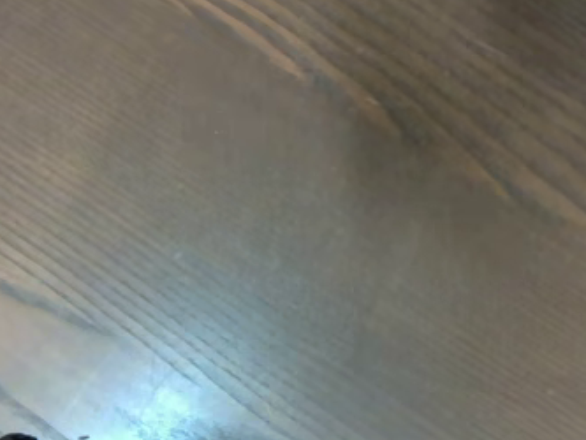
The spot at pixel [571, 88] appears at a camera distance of 32.7 centimetres.
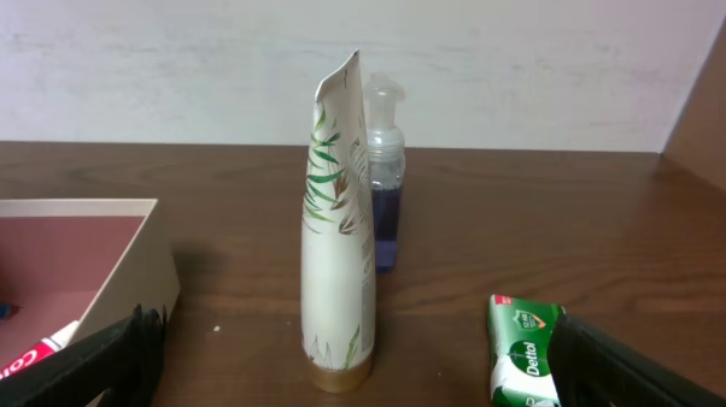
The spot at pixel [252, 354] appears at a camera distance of 28.5 centimetres.
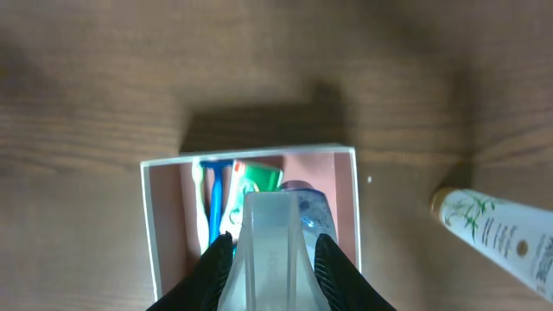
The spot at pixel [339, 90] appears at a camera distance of 33.0 centimetres.
